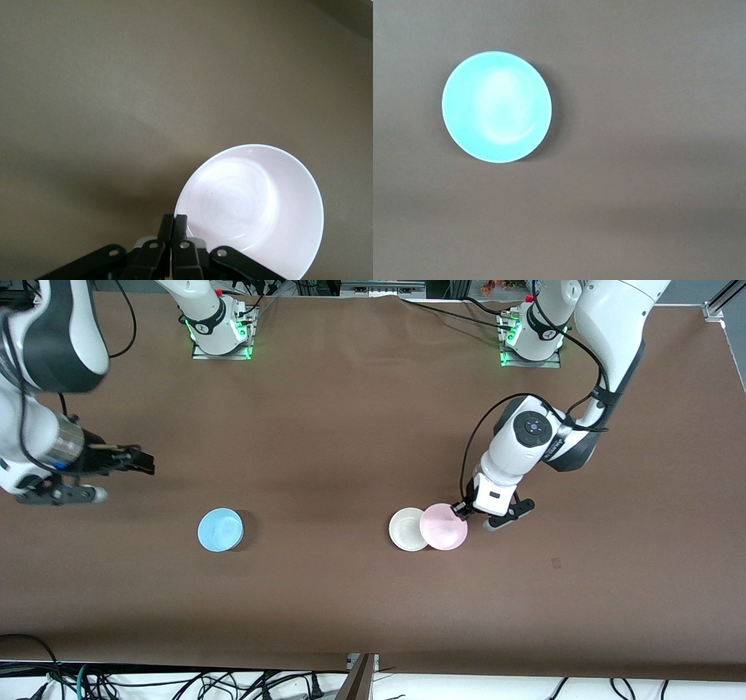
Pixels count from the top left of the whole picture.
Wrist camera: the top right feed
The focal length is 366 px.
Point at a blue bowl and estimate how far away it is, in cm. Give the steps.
Pixel: (497, 106)
Endpoints: (497, 51), (497, 162)
Apparent size = 162 - 51 = 111 px
Real size ≈ 12.2 cm
Distance = focal length · real size / apparent size = 366 · 12.2 / 111 = 40.2 cm
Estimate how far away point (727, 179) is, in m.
0.455
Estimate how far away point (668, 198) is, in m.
0.463
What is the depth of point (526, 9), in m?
0.408
